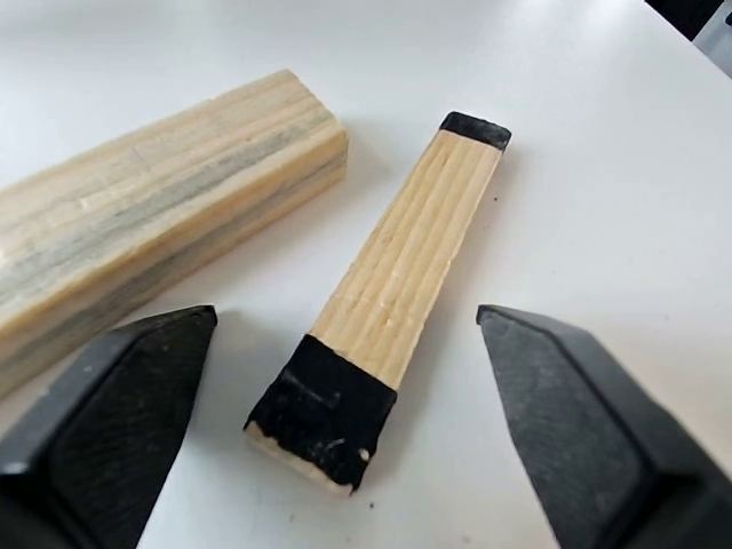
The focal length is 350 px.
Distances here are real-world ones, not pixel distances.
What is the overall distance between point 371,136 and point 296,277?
0.223 ft

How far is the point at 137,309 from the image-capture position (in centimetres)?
9.4

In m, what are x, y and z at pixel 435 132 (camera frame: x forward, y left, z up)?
(0.140, -0.030, 0.065)

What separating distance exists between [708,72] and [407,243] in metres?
0.24

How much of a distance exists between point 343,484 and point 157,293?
0.07m

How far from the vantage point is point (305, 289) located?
102mm

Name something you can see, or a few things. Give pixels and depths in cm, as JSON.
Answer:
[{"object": "short crossbar", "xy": [389, 296], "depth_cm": 9.3}]

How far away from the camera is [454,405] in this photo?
0.09m

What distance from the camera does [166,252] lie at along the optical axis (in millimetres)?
88

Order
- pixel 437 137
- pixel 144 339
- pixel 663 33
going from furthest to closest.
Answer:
pixel 663 33, pixel 437 137, pixel 144 339

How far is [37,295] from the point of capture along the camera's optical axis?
73 mm

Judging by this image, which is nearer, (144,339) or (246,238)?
(144,339)

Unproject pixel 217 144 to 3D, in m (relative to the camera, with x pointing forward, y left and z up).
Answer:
(0.098, 0.040, 0.042)

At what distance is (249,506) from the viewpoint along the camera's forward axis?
0.07 metres

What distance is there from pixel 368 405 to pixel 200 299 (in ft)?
0.18

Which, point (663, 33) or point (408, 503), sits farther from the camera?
point (663, 33)

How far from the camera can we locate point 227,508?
0.07m

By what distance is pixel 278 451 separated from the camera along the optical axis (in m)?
0.07
